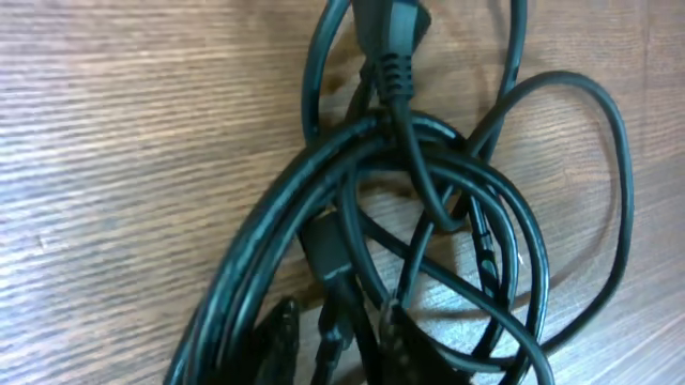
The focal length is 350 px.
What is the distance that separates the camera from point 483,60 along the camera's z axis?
0.494 ft

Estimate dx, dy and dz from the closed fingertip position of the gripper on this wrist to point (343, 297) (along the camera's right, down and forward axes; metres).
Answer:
(0.001, -0.002, 0.011)

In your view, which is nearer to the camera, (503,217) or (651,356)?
(503,217)

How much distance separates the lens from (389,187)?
5.35 inches

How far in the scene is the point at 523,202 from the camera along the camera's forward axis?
13.4cm

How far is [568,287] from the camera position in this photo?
7.50 inches

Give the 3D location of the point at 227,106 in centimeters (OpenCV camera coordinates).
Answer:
(-3.7, -2.7, 10.9)

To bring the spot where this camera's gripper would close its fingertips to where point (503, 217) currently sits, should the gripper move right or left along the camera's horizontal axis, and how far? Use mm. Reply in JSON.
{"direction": "right", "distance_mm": 60}

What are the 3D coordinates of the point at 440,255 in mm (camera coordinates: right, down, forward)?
(42, 27, 150)

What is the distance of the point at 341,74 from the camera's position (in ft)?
0.405

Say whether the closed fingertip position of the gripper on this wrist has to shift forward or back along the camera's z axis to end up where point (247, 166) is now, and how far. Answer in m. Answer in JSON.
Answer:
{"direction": "forward", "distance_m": 0.018}

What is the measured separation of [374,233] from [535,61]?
4.64 inches

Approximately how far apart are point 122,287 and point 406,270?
94 millimetres

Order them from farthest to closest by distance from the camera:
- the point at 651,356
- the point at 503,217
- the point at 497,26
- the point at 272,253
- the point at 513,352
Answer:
the point at 651,356, the point at 513,352, the point at 497,26, the point at 503,217, the point at 272,253

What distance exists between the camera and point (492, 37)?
152 mm

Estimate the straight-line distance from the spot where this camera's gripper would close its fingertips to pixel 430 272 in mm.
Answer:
52

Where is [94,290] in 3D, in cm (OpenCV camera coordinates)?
(-7.1, 2.8, 9.9)

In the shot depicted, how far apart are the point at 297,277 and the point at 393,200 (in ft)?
0.155

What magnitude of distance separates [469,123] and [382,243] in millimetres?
67

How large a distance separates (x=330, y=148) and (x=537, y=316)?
0.123m

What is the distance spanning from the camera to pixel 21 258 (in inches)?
3.59

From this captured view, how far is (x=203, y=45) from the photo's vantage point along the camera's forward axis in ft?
0.344

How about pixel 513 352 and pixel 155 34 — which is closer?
pixel 155 34

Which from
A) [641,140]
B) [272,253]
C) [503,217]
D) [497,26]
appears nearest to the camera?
[272,253]

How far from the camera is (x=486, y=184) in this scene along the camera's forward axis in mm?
125

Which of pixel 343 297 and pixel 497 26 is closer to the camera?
pixel 343 297

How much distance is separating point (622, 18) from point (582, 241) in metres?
0.124
